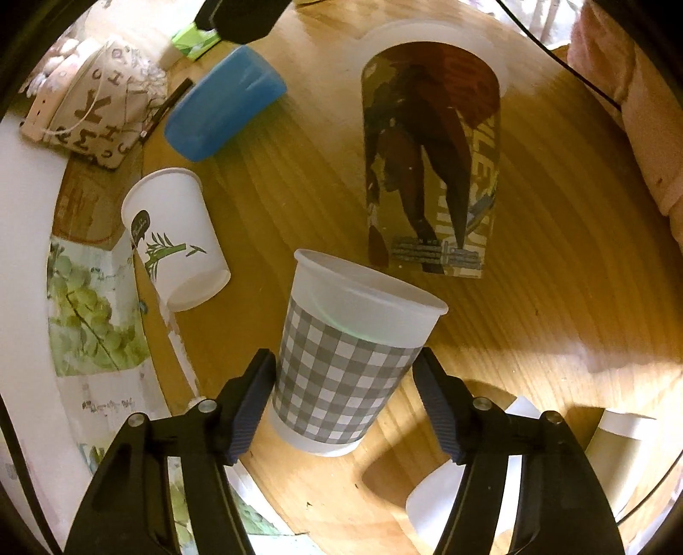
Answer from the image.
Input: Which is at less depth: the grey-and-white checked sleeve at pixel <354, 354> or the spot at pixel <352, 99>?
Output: the grey-and-white checked sleeve at pixel <354, 354>
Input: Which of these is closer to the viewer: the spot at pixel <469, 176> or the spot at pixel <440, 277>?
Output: the spot at pixel <469, 176>
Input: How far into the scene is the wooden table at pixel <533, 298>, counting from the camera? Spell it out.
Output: twelve centimetres
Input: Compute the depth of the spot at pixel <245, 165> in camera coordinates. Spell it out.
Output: nineteen centimetres
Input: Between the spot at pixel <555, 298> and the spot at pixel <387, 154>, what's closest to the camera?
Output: the spot at pixel <387, 154>
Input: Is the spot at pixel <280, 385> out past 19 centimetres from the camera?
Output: nope
